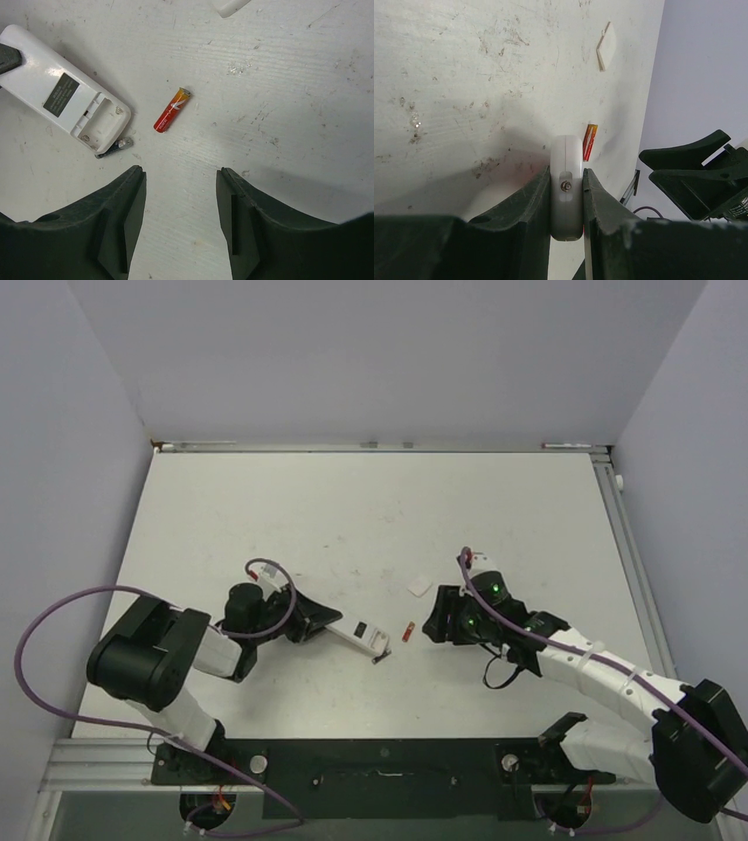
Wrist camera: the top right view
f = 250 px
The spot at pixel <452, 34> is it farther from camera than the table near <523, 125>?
No.

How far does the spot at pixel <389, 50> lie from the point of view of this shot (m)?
About 0.089 m.

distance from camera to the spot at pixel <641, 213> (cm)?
About 84.5 cm.

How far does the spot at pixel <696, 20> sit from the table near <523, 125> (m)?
About 0.710 m.

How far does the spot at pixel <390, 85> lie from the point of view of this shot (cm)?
About 9.2 cm.

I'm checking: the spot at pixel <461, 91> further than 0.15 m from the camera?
No.

